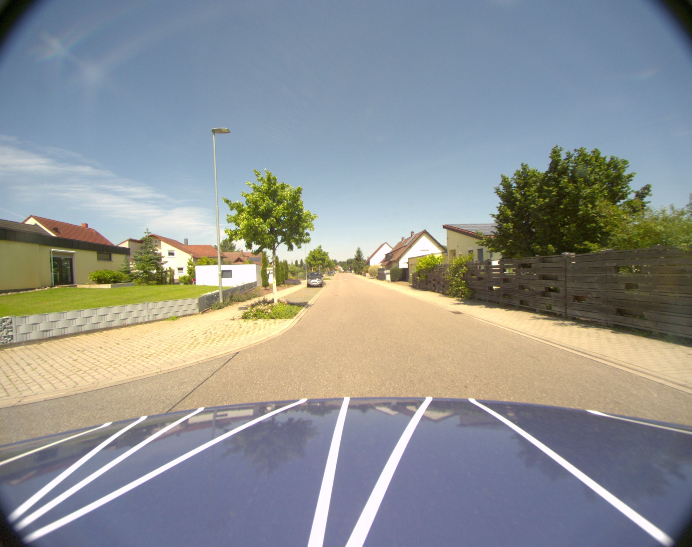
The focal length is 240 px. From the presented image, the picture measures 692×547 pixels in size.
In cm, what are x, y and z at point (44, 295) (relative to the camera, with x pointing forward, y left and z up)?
(1283, 1601, -101)

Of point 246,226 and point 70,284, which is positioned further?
point 70,284

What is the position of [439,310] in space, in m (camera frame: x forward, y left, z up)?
(10.17, -3.86, -1.42)

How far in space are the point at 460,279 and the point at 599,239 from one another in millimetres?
6468

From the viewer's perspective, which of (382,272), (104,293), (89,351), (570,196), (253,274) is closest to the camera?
(89,351)

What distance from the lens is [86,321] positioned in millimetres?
6677

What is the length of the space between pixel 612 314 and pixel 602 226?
208cm

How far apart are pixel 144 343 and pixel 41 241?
51.4 feet

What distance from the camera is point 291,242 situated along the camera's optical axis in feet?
31.0

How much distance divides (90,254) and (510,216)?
26925 mm

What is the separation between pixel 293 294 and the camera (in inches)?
720

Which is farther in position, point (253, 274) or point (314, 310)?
point (253, 274)

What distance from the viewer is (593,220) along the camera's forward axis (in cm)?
662

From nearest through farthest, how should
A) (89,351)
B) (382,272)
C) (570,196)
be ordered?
1. (89,351)
2. (570,196)
3. (382,272)

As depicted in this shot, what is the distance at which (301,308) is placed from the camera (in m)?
11.4

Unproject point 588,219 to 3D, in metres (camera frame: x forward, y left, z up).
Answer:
(6.54, -6.48, 1.51)

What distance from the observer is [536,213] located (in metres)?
7.42

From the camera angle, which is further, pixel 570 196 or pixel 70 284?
pixel 70 284

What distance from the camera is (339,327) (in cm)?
762

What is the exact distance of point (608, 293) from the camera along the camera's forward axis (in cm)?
580

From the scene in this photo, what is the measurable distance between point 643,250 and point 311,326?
838cm

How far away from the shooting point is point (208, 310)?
989cm

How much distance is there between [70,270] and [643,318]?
1115 inches
